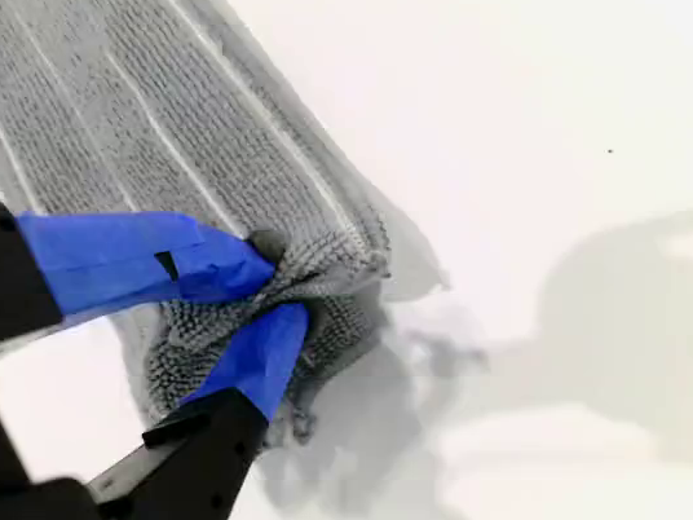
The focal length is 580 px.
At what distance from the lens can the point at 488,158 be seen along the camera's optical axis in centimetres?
14.8

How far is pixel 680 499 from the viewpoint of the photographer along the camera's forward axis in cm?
14.4

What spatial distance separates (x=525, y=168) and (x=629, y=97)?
0.03 m

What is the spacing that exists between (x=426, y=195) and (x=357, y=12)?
53mm

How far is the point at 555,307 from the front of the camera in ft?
0.49

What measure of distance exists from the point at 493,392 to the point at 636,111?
3.13 inches

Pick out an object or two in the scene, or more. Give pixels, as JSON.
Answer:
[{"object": "striped towel", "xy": [115, 97]}]

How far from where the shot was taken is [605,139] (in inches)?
5.30

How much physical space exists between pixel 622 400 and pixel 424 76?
3.74 inches

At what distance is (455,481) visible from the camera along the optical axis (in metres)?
0.17

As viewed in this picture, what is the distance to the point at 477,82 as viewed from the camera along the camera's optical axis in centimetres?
14.5

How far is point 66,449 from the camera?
0.23m

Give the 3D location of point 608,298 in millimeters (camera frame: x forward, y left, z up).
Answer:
(142, -63, -9)

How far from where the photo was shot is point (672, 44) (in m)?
0.12

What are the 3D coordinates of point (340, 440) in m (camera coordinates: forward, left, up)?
(0.183, 0.002, -0.056)
